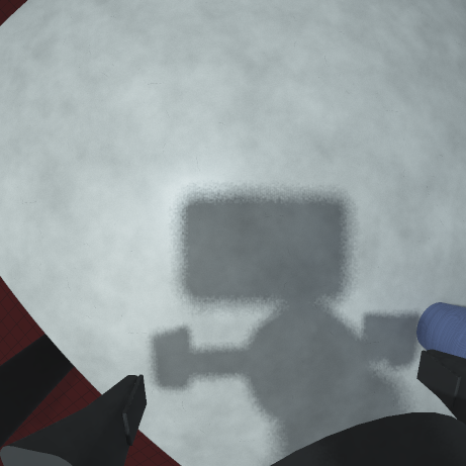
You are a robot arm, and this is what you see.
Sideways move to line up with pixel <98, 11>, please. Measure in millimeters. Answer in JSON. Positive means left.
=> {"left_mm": 138}
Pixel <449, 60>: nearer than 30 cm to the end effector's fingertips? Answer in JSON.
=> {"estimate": false}
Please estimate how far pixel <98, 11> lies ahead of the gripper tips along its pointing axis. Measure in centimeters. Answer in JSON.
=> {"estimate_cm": 16.5}
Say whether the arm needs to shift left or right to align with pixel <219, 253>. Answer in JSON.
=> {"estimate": "left"}
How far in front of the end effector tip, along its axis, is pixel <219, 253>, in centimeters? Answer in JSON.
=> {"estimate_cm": 16.1}
